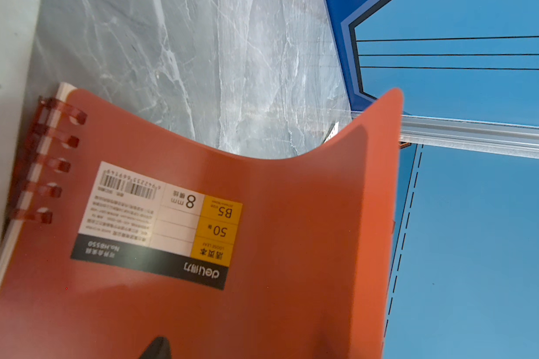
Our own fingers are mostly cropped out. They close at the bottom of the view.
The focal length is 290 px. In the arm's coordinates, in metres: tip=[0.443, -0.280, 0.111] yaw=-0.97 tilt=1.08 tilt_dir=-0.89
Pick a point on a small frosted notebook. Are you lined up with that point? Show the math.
Small frosted notebook: pixel (180, 319)
Spot straight below the gripper: (248, 352)
Error right in the picture: about 0.014 m, after correcting for the viewing angle (in raw pixels, the point is left of the landing spot)
Error up in the picture: about -0.020 m, after correcting for the viewing angle (in raw pixels, the point is above the landing spot)
Picture right, in the arm's axes = (cos(yaw), sin(yaw)) = (cos(-0.97), sin(-0.97)) = (0.565, -0.825)
Picture up, in the arm's axes = (-sin(yaw), cos(yaw)) = (0.825, 0.565)
Move = error right * picture right + error up * picture up = 0.014 * (0.565, -0.825) + (-0.020) * (0.825, 0.565) = (-0.009, -0.023) m
New position = tip + move = (0.443, -0.280) + (-0.009, -0.023) = (0.434, -0.303) m
Length of the move = sqrt((-0.009)^2 + (-0.023)^2) = 0.025 m
Lined up (within 0.02 m)? 0.025 >= 0.02, so no
